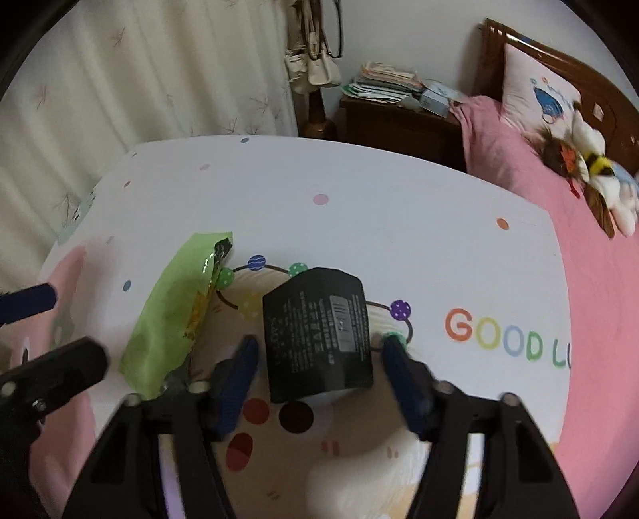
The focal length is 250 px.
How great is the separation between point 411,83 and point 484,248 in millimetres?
817

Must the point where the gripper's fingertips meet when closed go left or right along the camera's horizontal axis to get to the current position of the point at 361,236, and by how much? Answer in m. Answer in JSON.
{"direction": "right", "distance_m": 0.027}

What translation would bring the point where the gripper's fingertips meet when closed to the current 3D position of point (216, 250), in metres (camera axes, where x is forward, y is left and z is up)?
(0.002, 0.061, 0.050)

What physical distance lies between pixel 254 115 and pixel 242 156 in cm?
48.4

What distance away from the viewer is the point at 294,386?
9.8cm

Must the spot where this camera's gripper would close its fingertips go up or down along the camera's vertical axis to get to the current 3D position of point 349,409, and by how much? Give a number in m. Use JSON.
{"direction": "down", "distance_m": 0.031}

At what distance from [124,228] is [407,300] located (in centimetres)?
27.7

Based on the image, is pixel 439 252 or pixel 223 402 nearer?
pixel 223 402

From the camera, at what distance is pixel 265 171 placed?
0.21 meters

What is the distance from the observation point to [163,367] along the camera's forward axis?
0.11 meters

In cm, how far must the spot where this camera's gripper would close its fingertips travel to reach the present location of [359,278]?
4.4

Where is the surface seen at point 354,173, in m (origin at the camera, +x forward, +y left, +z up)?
(0.198, -0.029, 0.087)

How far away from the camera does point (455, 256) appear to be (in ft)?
0.49

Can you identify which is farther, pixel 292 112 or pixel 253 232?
pixel 292 112

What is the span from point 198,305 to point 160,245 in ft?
0.33

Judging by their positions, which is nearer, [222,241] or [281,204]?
[222,241]

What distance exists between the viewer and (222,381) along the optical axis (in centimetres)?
7.7

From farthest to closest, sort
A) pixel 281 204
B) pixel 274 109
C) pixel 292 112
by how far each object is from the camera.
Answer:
pixel 292 112 > pixel 274 109 > pixel 281 204

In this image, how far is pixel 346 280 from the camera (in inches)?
4.88

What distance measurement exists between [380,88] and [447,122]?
0.878 feet

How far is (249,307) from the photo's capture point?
0.469ft

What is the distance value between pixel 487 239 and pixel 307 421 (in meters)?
0.17

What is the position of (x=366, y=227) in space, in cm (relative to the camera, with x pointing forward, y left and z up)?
(16.6, -3.2, 3.2)

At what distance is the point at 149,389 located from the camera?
10.4 centimetres

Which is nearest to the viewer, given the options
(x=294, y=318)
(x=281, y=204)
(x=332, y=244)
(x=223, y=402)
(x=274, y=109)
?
(x=223, y=402)

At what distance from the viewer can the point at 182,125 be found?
390 mm

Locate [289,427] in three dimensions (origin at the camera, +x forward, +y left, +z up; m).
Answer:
(0.107, 0.016, -0.078)
